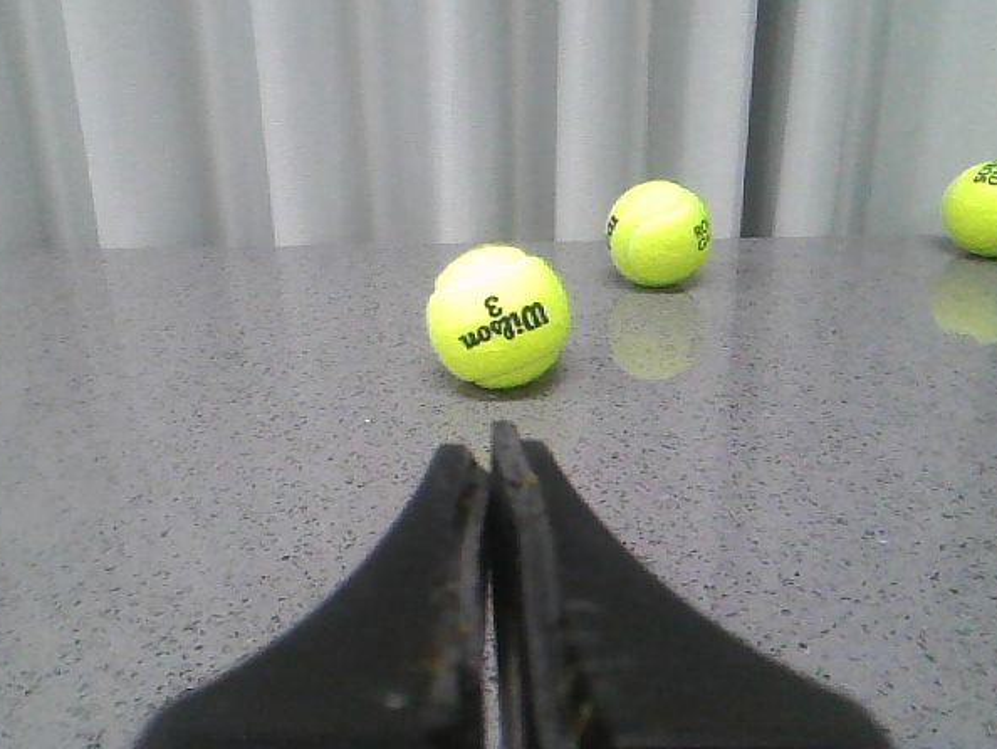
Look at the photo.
Q1. Is the robot's tool lined up with the ball located at (497, 311), allowing 0.02 meters of error?
A1. no

Q2. How much more must the gripper move forward for its fingers to be level with the ball located at (497, 311) (m)?
A2. 0.238

